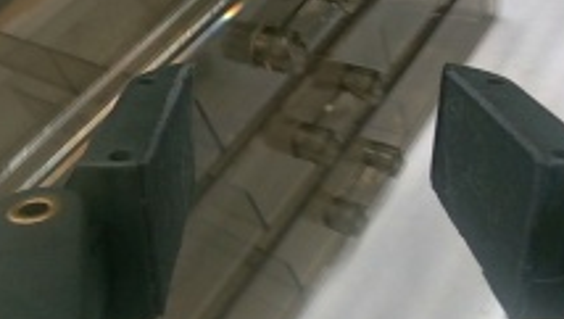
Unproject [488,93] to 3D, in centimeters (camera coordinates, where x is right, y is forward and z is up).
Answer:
(3.4, 9.5, 1.1)

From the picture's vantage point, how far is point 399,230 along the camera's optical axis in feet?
0.648

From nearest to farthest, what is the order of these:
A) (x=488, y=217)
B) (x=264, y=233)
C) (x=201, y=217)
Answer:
(x=488, y=217)
(x=201, y=217)
(x=264, y=233)

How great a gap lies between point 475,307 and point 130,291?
0.123 metres

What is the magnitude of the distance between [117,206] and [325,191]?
10.8 centimetres

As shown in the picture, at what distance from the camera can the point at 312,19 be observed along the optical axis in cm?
15.2

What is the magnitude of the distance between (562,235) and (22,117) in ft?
0.657

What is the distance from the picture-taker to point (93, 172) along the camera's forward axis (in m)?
0.075

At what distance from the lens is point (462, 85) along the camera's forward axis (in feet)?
0.323

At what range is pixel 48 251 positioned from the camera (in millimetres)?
66

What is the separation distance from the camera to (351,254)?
0.197 m

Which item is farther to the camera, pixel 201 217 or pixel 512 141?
pixel 201 217

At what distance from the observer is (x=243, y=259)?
6.17 inches

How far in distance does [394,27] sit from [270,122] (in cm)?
6.3

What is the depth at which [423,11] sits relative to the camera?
19.8 cm

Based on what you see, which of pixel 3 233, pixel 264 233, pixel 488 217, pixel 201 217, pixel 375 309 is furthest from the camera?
pixel 375 309

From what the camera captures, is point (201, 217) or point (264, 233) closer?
point (201, 217)

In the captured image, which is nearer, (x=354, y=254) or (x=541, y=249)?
(x=541, y=249)

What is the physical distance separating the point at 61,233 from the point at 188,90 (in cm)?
3.8

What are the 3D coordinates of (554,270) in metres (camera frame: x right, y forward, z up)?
(0.039, 0.083, -0.016)

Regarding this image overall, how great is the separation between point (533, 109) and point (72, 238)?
2.77 inches

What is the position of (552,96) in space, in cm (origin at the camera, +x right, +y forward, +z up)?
(10.2, 21.6, 2.4)

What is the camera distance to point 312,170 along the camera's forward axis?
0.170 m
